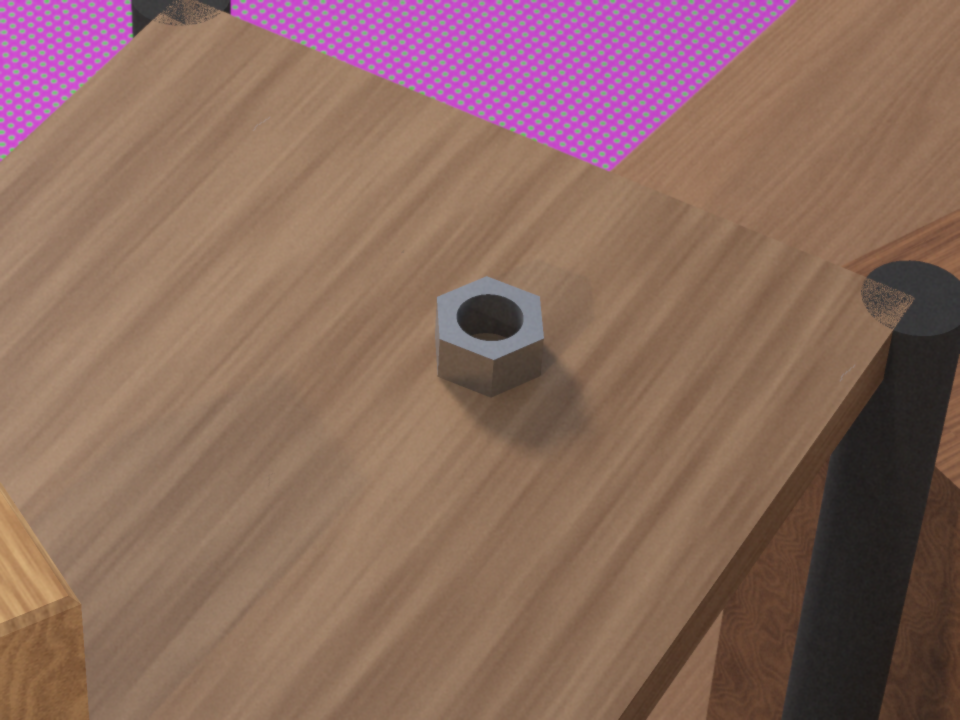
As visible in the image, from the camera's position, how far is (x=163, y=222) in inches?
23.47

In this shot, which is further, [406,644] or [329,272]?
[329,272]

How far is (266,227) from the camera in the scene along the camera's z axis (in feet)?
1.96

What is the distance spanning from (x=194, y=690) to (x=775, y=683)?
26.5 centimetres

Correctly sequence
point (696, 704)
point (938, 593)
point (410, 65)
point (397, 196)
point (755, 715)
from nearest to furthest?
point (397, 196) < point (938, 593) < point (755, 715) < point (696, 704) < point (410, 65)

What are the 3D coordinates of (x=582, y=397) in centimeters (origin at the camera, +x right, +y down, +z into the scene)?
(1.9, 0.7, 56.8)

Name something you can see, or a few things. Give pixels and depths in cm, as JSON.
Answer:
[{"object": "nut", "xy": [494, 317], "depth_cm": 57.5}]

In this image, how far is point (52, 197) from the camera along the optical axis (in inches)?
23.61

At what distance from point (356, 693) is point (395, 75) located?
203.1cm

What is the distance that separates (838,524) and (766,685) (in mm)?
136

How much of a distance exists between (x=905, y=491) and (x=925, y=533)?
5.5cm

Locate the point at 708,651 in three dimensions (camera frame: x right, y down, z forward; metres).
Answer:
(0.071, 0.090, 0.951)

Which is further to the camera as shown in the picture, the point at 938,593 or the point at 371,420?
the point at 938,593

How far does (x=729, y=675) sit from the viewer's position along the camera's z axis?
76.8 cm

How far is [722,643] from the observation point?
76.5 cm

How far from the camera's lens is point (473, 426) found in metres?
0.56

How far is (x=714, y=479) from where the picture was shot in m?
0.56

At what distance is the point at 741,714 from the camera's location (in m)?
0.77
